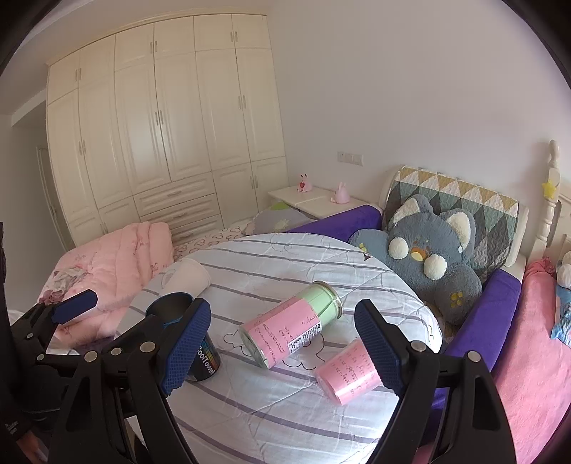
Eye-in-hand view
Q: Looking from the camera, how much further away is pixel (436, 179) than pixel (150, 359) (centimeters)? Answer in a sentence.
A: It's 74.2 centimetres deeper.
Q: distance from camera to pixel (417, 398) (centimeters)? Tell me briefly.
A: Approximately 4.7 centimetres.
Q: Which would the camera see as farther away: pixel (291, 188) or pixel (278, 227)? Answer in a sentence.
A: The farther one is pixel (291, 188).
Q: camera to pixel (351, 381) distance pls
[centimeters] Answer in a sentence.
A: The depth is 18.3 centimetres.
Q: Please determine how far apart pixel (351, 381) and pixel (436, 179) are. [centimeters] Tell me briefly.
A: 100.1 centimetres or so.
